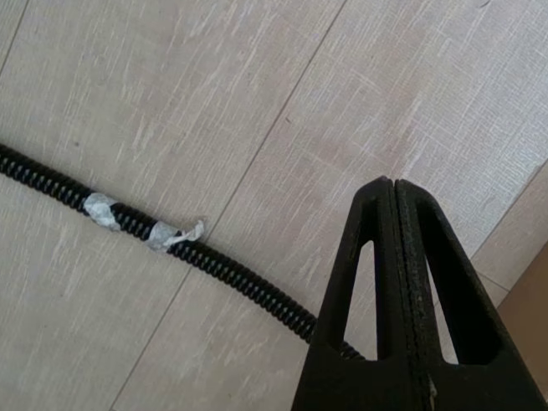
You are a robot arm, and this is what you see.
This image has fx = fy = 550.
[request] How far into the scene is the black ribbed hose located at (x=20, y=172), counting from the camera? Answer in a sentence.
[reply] The camera sees the black ribbed hose located at (x=20, y=172) at a depth of 36.4 centimeters.
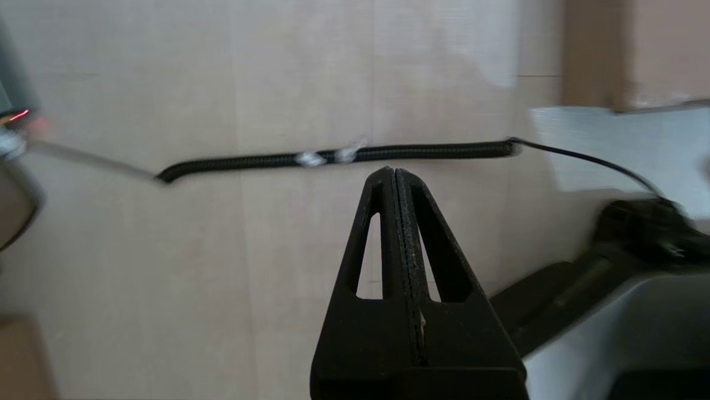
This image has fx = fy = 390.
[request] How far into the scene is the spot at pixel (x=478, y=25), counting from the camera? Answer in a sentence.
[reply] The camera sees the spot at pixel (x=478, y=25) at a depth of 52.1 centimeters.
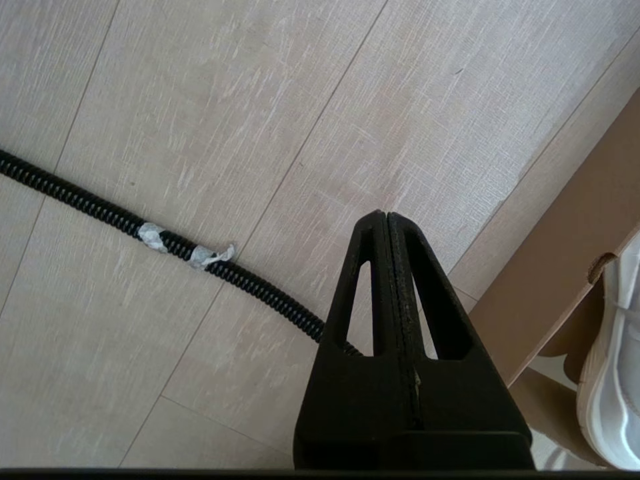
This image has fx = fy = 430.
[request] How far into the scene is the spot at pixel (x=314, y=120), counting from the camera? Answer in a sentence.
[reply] The camera sees the spot at pixel (x=314, y=120) at a depth of 33.0 centimeters.
